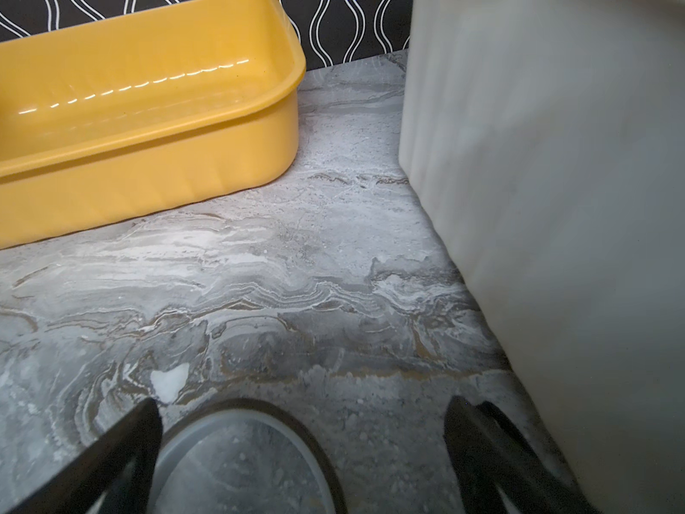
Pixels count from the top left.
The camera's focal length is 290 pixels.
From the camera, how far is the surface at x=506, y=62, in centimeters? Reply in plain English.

The camera sees the surface at x=506, y=62 at a depth of 10.4 cm.

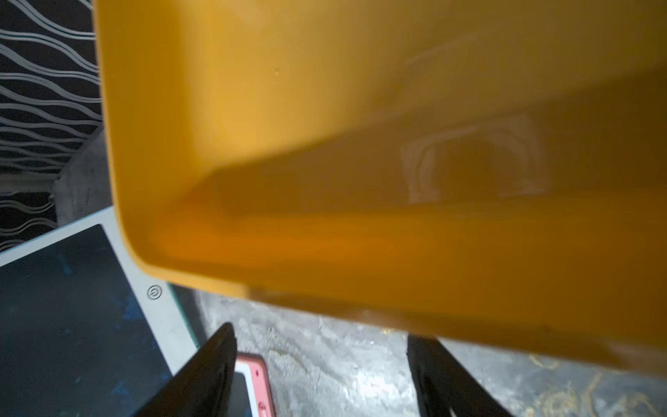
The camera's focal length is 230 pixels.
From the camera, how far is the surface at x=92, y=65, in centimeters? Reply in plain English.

The camera sees the surface at x=92, y=65 at a depth of 28.5 cm.

